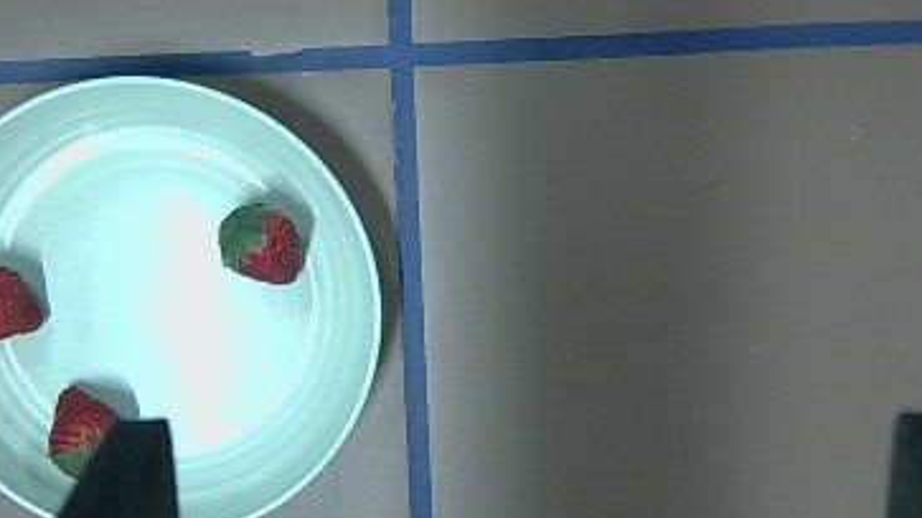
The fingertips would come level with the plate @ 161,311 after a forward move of 0.338 m.
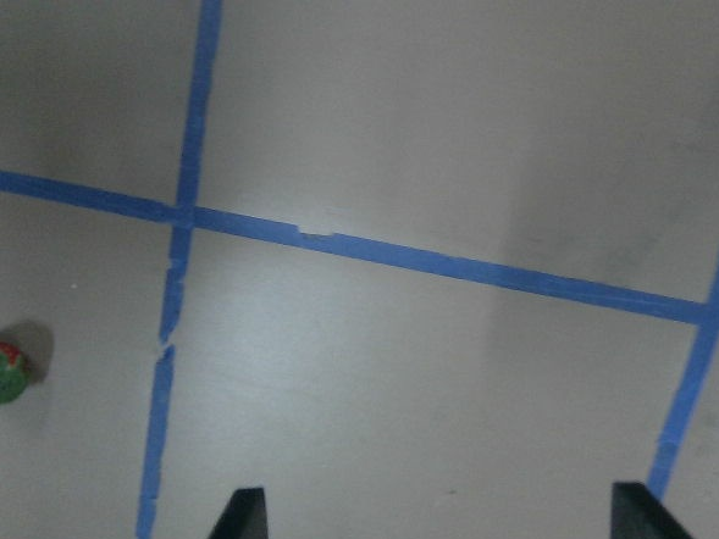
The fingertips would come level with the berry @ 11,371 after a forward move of 0.116 m.
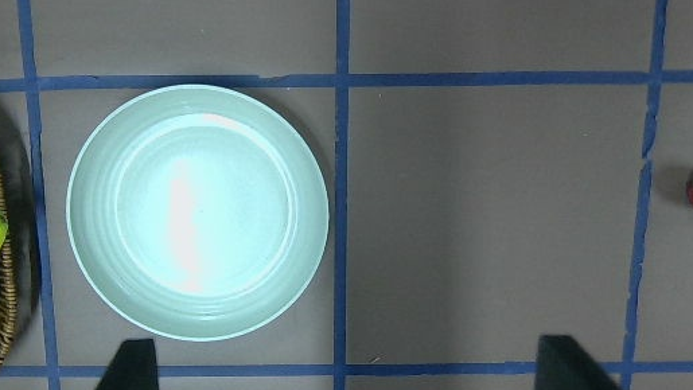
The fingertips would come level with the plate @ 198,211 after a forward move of 0.333 m.
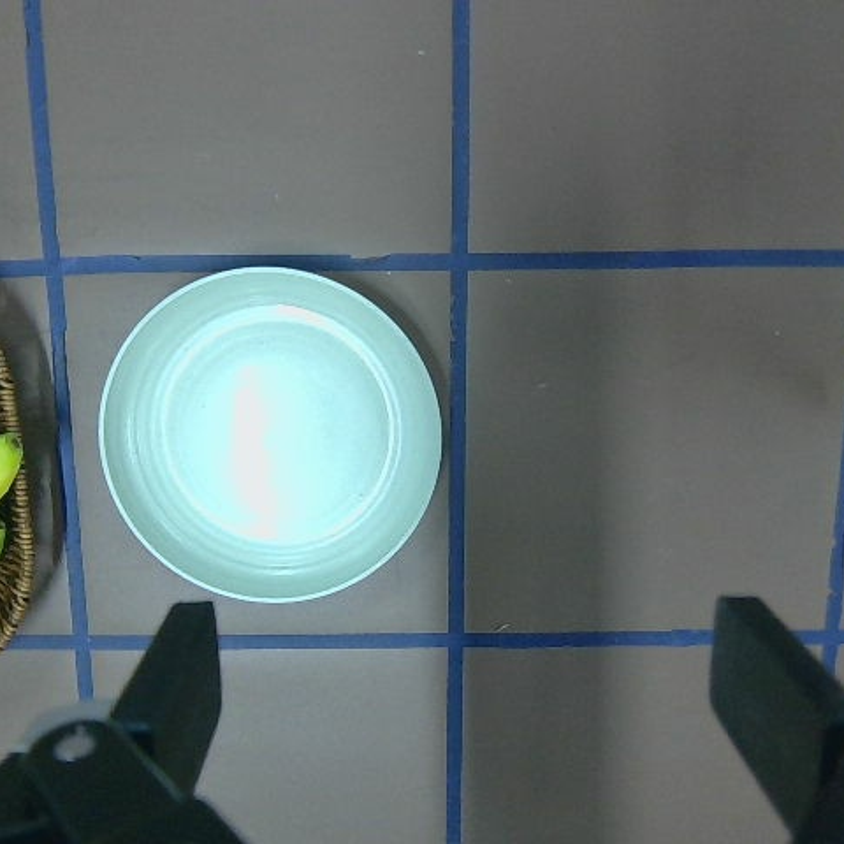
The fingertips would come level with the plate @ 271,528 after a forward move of 0.330 m.
